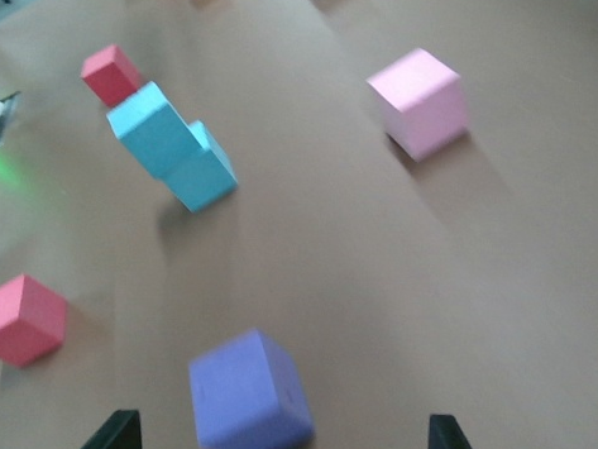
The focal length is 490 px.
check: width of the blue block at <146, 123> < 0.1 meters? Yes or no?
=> Yes
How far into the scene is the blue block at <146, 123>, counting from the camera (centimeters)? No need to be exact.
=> Roughly 46 centimeters from the viewpoint.
